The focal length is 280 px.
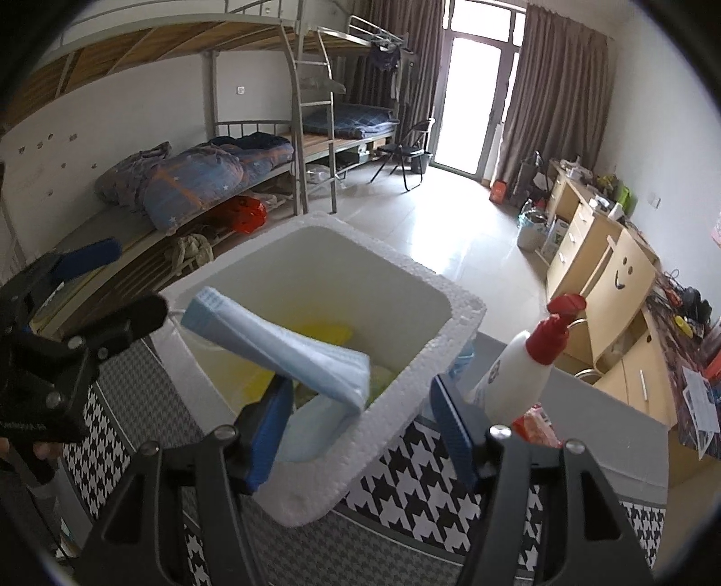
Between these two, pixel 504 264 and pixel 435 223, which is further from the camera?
pixel 435 223

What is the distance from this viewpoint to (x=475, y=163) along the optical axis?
9.931 ft

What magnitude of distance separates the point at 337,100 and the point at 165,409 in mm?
4035

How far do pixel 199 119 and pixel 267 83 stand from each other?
2.907 feet

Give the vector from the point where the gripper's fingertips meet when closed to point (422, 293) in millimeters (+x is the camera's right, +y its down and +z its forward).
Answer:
(42, -46, 59)

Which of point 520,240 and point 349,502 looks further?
point 520,240

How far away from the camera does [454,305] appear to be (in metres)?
0.172

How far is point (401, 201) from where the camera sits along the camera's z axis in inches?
93.89

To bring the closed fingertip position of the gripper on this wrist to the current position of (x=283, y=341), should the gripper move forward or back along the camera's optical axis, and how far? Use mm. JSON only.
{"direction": "back", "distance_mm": 22}

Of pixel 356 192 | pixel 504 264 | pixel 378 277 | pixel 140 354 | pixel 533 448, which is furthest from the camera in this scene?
pixel 356 192

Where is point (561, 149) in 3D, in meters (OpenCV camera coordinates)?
(2.337, -1.843, 2.189)

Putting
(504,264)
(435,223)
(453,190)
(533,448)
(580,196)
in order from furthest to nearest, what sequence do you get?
(453,190) → (435,223) → (504,264) → (580,196) → (533,448)

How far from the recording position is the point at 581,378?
850 mm

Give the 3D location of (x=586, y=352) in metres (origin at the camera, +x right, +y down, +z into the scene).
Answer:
(1.237, 0.244, 1.125)

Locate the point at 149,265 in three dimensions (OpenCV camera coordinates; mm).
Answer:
(-1303, -262, 1325)

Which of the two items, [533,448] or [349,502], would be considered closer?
[533,448]

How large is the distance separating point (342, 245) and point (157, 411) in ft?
0.936

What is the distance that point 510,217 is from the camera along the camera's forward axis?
249.1cm

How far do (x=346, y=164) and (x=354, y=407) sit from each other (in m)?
2.988

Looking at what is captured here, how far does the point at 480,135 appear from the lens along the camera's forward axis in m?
2.762

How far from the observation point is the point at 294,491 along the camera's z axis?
0.300 feet

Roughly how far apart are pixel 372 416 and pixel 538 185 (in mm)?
3016

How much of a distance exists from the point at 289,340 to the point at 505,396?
167 mm

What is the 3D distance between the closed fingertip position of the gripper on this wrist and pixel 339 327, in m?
0.144

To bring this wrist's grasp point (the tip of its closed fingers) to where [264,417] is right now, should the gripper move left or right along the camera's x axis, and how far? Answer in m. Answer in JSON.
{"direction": "left", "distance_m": 0.033}

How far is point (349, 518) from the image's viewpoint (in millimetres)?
202

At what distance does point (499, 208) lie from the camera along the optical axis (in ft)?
8.562
